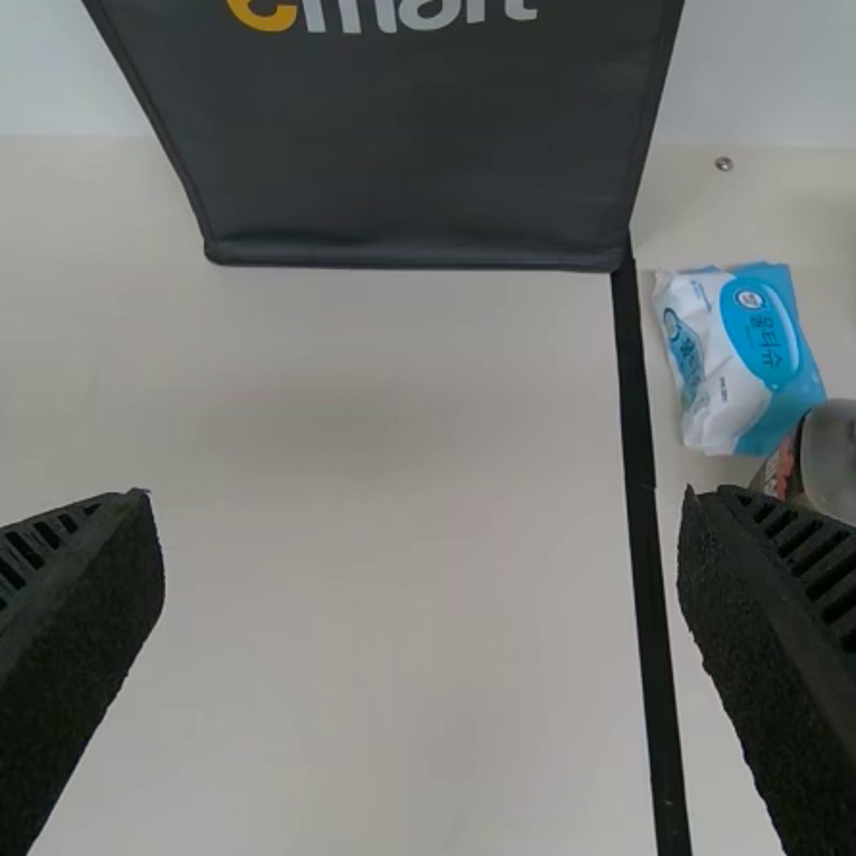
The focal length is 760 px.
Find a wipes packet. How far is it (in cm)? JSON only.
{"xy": [745, 370], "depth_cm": 44.9}
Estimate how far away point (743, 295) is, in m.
0.476
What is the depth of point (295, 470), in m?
0.470
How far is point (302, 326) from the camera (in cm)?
51.5
